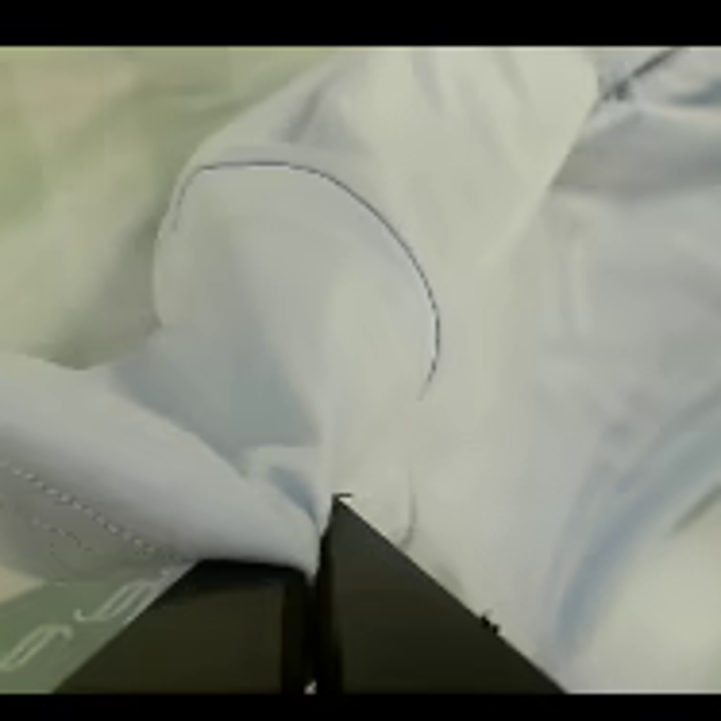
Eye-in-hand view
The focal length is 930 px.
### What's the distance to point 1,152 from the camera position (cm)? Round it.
29 centimetres

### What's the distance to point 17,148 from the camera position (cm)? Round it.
29 centimetres

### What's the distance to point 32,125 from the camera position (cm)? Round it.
29 centimetres

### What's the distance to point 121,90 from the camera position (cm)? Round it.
31 centimetres

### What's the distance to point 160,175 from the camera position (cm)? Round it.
32 centimetres

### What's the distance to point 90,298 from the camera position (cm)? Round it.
31 centimetres

